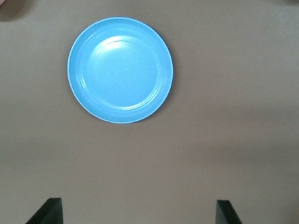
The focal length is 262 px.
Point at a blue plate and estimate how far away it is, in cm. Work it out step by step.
Pixel: (120, 70)
Opposite edges: (68, 75), (173, 65)
Size in pixels = sqrt((173 - 68)^2 + (75 - 65)^2) = 105 px
Real size ≈ 20.1 cm
Depth = focal length * real size / size in pixels = 262 * 20.1 / 105 = 50.2 cm
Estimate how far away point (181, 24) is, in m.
0.49
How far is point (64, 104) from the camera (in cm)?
53.2
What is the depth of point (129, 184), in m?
0.57
